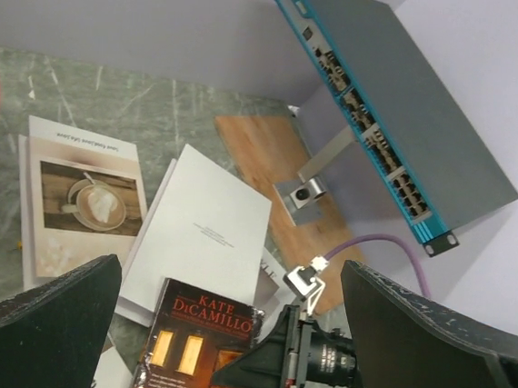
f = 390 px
Prompt: Along the gripper's forward direction, how far do the fingertips have left to the plain white book at (202,243)?
A) 58 mm
B) 232 mm
C) 29 mm
D) 116 mm
Response: B)

Prompt: I need to line up with the plain white book at (202,243). How far sideways?
A) left by 55 mm
B) right by 55 mm
Response: A)

